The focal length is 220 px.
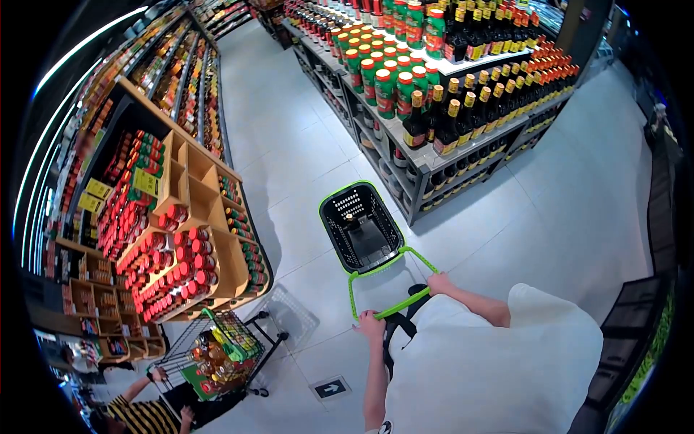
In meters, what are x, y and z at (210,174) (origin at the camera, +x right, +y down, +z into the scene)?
(-1.201, -0.330, 1.566)

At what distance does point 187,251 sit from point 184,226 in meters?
0.15

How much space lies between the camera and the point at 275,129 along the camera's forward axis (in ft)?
7.84

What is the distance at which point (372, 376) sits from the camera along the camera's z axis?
1.576 feet

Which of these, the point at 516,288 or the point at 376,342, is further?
the point at 376,342

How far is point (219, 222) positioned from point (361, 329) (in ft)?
4.27

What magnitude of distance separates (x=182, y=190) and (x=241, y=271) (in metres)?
0.69

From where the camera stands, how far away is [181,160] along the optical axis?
1.21 m

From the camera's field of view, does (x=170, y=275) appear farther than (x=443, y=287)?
Yes

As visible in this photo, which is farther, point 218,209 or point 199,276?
point 218,209

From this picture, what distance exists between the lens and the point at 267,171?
2.23 m

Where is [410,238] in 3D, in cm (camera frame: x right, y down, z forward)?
(44.2, 19.1, 166.1)

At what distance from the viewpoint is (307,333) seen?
151.9 cm

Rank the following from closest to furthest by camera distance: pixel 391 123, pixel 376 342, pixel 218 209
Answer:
pixel 376 342, pixel 391 123, pixel 218 209

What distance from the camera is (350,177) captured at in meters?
1.89

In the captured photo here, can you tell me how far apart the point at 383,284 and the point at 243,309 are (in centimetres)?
120.1

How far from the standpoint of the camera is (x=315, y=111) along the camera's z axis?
2.26m

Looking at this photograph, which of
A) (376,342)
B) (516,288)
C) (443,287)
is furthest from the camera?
(443,287)

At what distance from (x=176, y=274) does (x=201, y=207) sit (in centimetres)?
64.7

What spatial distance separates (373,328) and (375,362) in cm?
12.8

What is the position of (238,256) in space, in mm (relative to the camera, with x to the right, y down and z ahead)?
(-811, 305, 1402)

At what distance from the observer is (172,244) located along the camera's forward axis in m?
0.99

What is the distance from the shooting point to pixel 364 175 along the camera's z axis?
6.109ft
